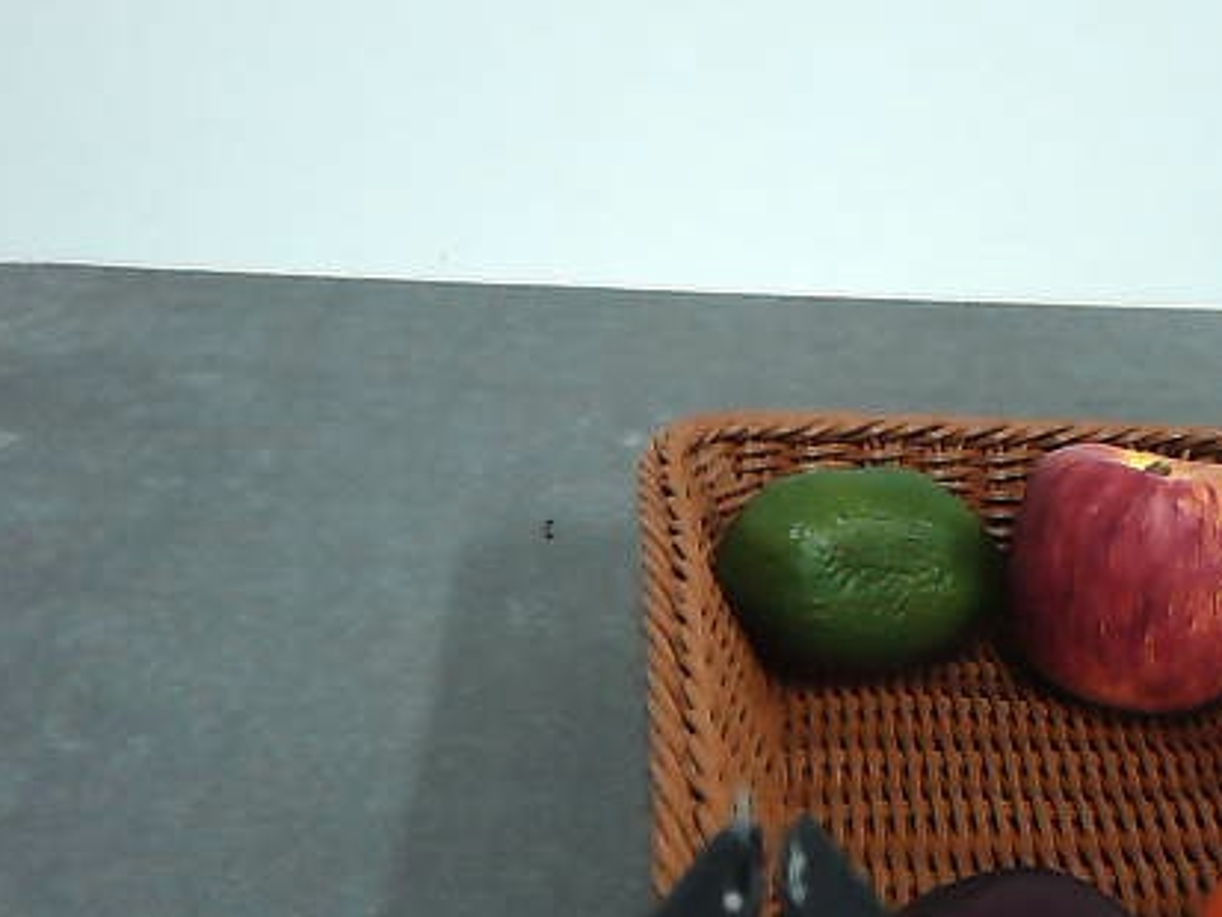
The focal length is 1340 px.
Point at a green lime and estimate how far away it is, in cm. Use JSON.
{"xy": [865, 572], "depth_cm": 35.5}
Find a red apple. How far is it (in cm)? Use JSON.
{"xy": [1140, 566], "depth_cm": 34.1}
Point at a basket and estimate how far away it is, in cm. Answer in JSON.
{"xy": [951, 767], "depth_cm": 34.9}
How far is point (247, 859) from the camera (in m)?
0.317
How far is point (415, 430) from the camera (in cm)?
54.1
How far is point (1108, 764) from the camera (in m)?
0.356
